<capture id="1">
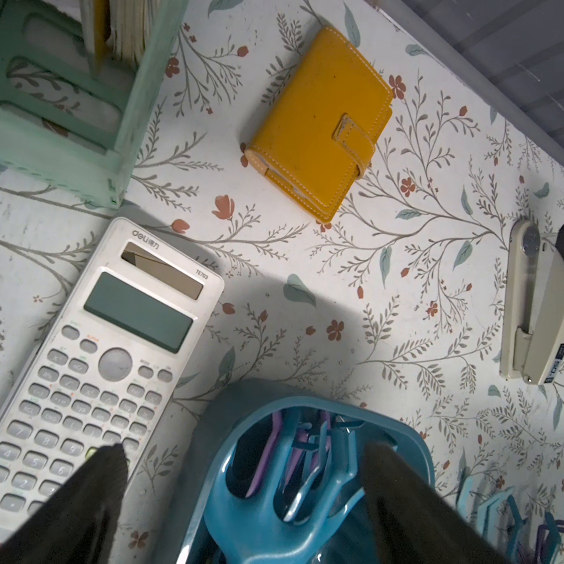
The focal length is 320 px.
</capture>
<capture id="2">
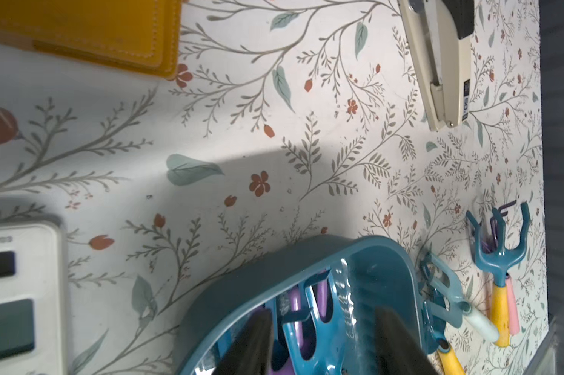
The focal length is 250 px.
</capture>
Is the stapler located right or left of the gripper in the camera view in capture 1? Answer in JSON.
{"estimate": "right"}

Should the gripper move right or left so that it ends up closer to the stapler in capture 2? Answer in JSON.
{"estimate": "right"}

